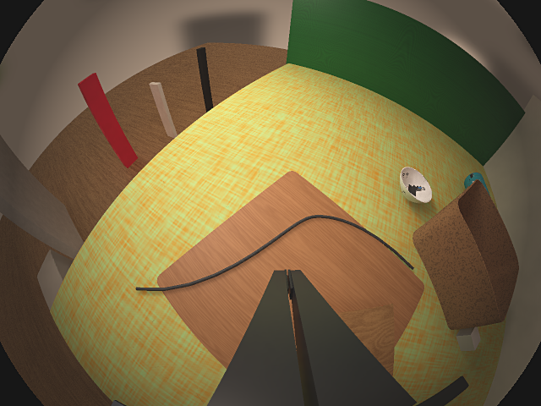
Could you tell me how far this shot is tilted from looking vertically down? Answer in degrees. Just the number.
31
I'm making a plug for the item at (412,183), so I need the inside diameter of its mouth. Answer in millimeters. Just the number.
86
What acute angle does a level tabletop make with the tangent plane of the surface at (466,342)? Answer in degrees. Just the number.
90
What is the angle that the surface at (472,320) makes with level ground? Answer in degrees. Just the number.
90
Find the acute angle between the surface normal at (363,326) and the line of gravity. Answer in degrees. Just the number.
20
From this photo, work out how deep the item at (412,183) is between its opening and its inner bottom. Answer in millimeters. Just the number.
29
